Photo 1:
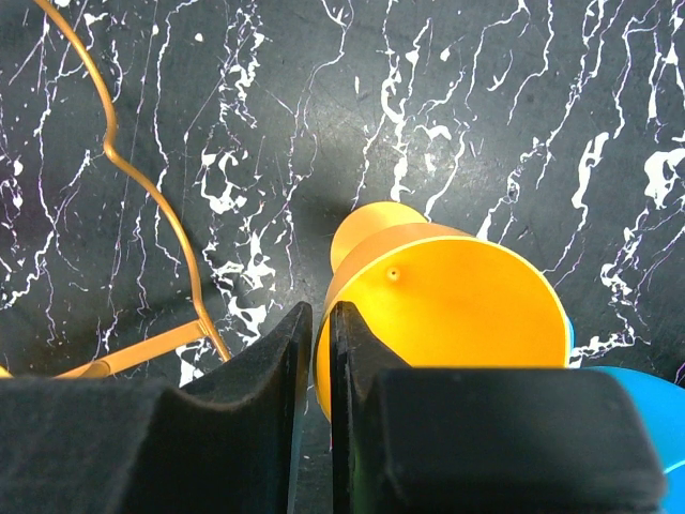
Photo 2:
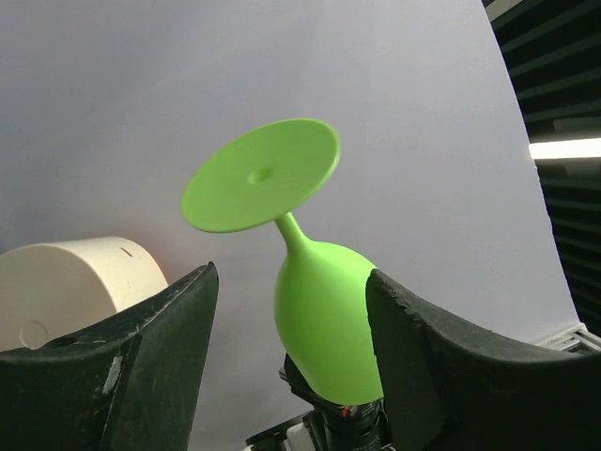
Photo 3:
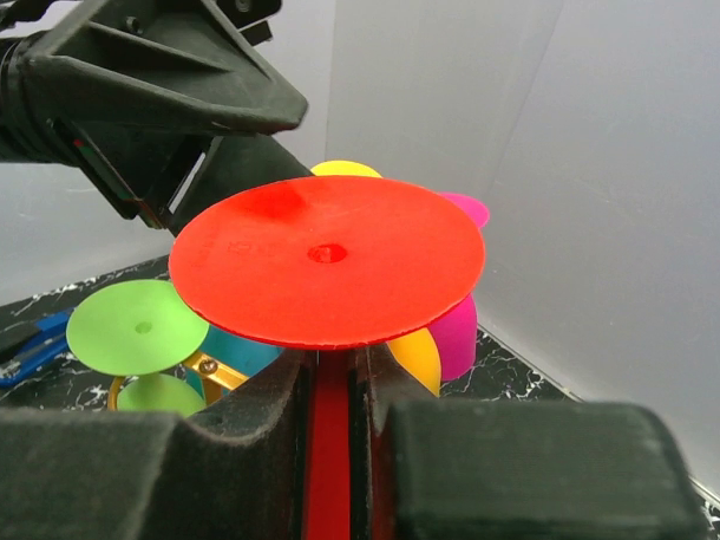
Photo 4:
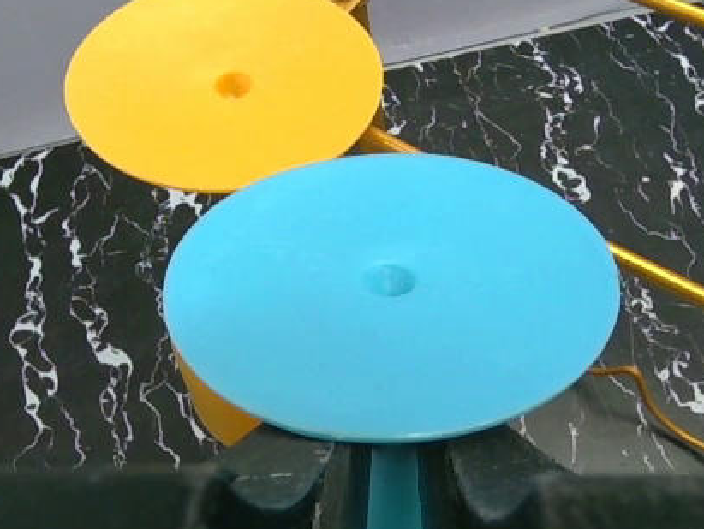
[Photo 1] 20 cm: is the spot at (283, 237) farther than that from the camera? Yes
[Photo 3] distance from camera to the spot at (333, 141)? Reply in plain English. The distance from the camera to the spot at (333, 141) is 99.2 cm.
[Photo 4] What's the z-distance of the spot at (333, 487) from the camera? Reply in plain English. The depth of the spot at (333, 487) is 7.9 cm.
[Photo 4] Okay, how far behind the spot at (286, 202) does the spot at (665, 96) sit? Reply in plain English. Seen from the camera, the spot at (665, 96) lies further off than the spot at (286, 202) by about 46.6 cm.
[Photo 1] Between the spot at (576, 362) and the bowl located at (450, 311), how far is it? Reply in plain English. Measured point to point, the bowl located at (450, 311) and the spot at (576, 362) are 18.9 cm apart.
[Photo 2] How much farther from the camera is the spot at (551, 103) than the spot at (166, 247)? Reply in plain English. The camera's distance to the spot at (551, 103) is greater than its distance to the spot at (166, 247) by 127.4 cm.
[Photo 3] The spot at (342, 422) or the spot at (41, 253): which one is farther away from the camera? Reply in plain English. Of the spot at (342, 422) and the spot at (41, 253), the more distant from the viewpoint is the spot at (41, 253).
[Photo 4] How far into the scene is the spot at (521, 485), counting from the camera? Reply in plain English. By my estimate, the spot at (521, 485) is 7.2 cm from the camera.
